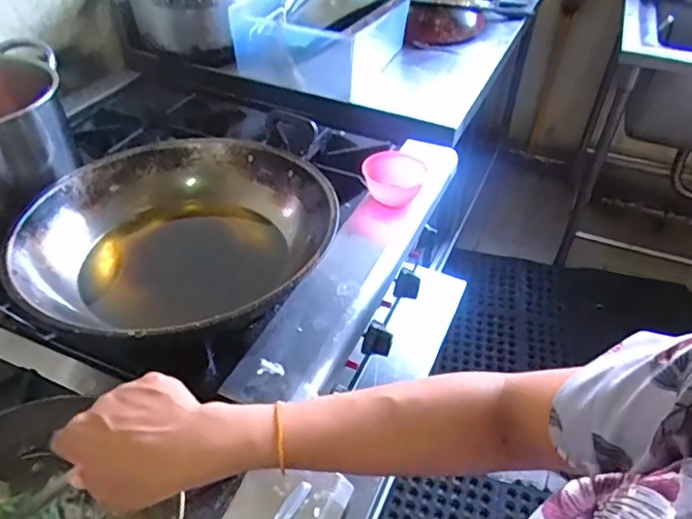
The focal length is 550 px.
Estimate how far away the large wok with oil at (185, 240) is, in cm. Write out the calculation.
Edges: (0, 261), (338, 217)
Real size ≈ 43.5 cm
Size in pixels = √((338 − 0)² + (261 − 217)²) = 341 px
Distance = focal length × real size / size in pixels = 550 × 43.5 / 341 = 70.2 cm
